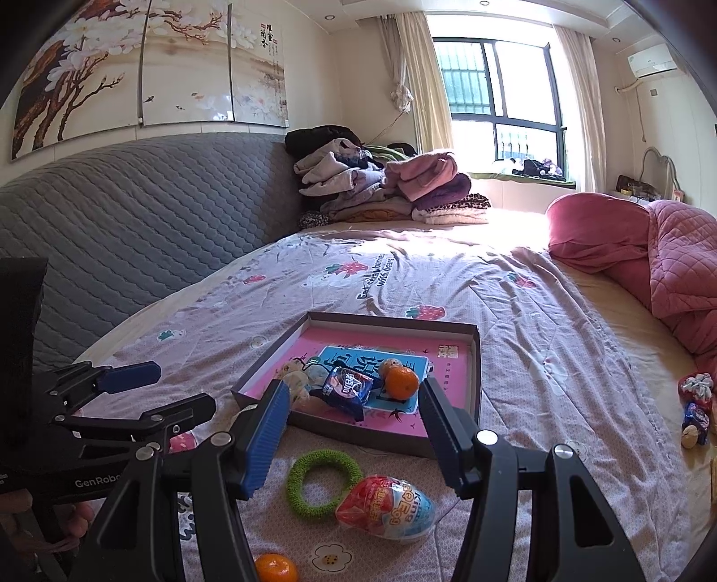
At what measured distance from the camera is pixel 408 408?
31.3 centimetres

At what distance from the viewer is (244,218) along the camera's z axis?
107.4 centimetres

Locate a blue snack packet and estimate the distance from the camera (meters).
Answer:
[345,390], 0.308 meters

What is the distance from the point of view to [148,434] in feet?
0.320

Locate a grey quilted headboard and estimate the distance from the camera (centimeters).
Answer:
(134, 215), 61.1 centimeters

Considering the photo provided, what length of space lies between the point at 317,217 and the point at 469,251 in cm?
90.4

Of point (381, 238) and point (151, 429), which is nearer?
point (151, 429)

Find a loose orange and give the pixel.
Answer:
[275, 568]

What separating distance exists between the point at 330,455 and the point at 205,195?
3.381 ft

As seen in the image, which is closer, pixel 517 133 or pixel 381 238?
pixel 381 238

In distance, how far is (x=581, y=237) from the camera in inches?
22.98

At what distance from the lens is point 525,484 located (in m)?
0.061

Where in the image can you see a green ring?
(323,483)

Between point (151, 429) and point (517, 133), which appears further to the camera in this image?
point (517, 133)

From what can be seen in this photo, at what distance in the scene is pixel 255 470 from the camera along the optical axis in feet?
0.234

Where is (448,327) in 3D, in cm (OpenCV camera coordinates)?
(14.8, 2.2, 42.3)

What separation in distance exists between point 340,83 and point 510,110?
6.724ft

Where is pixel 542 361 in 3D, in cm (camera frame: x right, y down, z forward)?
(28.0, 7.2, 34.0)

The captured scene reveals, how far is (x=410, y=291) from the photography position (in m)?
0.596

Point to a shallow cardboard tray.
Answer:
(476,358)

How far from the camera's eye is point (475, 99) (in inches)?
92.73

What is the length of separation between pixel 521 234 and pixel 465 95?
2.859 metres
